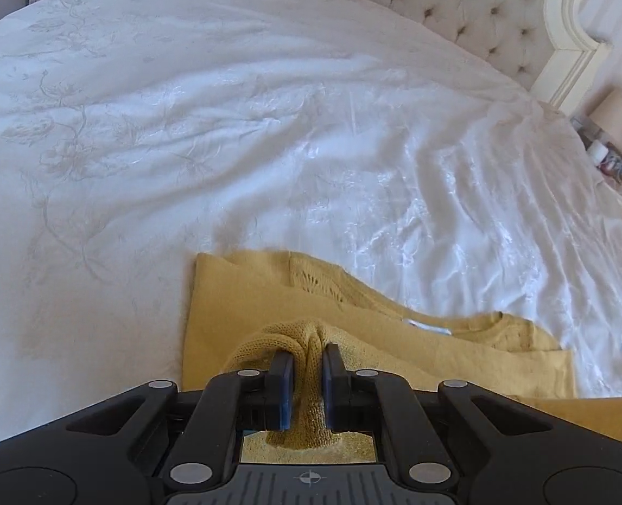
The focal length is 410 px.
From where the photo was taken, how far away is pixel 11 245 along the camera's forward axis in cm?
25.0

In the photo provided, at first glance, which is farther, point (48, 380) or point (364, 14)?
point (364, 14)

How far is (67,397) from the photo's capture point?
0.21 metres

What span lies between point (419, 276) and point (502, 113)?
86.5cm

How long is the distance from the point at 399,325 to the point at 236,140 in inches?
10.67

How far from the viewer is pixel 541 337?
42.8cm

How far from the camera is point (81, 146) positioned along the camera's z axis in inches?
13.68

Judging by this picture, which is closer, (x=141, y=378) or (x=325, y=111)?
(x=141, y=378)

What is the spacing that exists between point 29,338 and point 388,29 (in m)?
1.23

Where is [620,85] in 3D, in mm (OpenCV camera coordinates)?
(1565, -859, 1466)

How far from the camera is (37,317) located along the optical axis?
0.748 feet

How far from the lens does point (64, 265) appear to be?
0.865 ft

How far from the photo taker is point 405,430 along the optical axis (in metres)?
0.07

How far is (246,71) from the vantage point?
1.896 feet

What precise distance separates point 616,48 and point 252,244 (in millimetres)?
2080

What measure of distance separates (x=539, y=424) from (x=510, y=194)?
733 mm

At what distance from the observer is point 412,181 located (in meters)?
0.55

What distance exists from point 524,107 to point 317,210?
1125 mm

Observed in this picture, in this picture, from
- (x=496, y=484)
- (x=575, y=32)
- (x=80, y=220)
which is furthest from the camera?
(x=575, y=32)

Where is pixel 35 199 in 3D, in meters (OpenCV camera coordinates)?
(-0.237, -0.047, 0.288)

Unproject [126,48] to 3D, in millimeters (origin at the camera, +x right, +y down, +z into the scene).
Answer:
(-273, -305, 501)

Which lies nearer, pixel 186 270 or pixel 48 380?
pixel 48 380

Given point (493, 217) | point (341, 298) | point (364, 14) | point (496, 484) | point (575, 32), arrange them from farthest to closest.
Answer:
point (575, 32) > point (364, 14) > point (493, 217) > point (341, 298) > point (496, 484)
